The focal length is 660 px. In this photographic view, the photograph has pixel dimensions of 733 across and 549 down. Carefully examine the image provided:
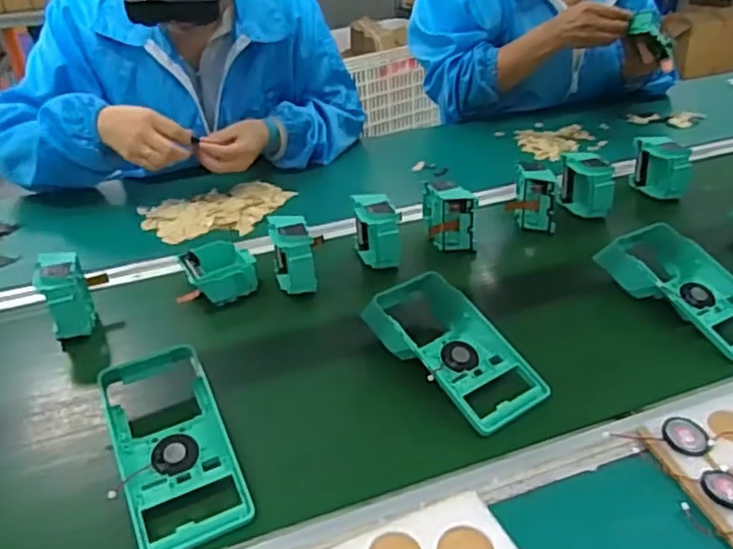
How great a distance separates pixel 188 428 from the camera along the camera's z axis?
56.2 cm

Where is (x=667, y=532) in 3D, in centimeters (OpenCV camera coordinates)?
(21.0, 18.0, 45.6)

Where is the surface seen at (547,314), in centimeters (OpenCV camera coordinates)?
(20.0, 4.4, 72.0)

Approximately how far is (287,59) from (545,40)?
1.457ft

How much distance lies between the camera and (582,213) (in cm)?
87.2

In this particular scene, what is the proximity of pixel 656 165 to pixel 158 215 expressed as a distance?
2.299 ft

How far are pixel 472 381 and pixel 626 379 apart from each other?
0.529 feet

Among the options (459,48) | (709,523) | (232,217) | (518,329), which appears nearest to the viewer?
(709,523)

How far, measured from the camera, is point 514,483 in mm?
501

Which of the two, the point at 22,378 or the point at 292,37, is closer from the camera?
the point at 22,378

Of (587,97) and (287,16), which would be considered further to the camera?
(587,97)

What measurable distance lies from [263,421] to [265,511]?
105 mm

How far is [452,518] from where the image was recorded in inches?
17.20

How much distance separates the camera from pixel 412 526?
0.43 meters

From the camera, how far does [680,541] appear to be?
45.0 cm

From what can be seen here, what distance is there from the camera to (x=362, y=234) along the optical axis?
0.82m

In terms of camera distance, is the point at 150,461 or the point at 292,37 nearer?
the point at 150,461

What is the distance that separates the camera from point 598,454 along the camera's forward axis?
514 millimetres

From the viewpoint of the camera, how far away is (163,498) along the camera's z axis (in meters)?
0.50

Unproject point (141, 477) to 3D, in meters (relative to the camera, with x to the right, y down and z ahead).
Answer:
(-0.169, 0.152, 0.512)

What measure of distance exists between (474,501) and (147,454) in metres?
0.26

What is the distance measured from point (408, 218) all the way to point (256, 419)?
35.1cm

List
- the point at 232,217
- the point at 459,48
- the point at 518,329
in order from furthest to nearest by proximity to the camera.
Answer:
the point at 459,48, the point at 232,217, the point at 518,329
